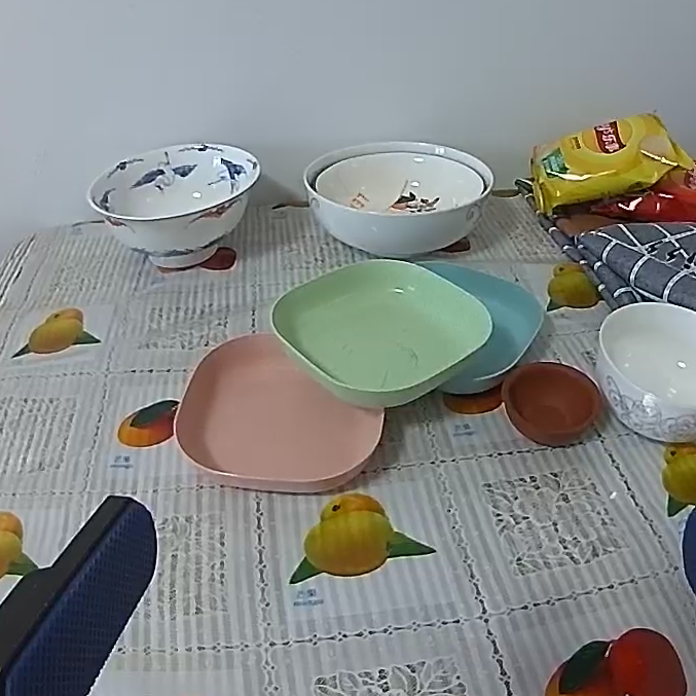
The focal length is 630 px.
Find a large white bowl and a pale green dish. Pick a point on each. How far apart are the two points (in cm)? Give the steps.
Large white bowl: pixel (674, 375), depth ≈ 47.5 cm
Pale green dish: pixel (382, 333), depth ≈ 47.8 cm
Offset in the image plane ≈ 23.3 cm
Depth offset = 47.8 - 47.5 = 0.3 cm
Straight-line distance = sqrt(offset in the image plane^2 + depth offset^2) = sqrt(23.3^2 + 0.3^2) = 23.3 cm
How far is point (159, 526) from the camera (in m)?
0.364
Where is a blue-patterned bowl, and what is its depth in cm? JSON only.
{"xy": [177, 217], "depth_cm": 53.0}
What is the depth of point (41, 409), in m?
0.432
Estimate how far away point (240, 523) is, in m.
0.372
